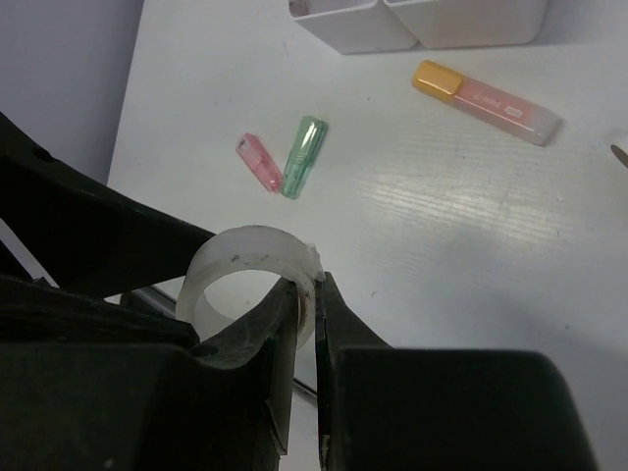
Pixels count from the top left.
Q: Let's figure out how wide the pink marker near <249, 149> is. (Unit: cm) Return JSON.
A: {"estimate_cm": 2.6}
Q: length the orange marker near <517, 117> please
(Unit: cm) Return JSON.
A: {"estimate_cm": 11.5}
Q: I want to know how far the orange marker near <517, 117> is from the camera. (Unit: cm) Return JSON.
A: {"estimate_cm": 26.7}
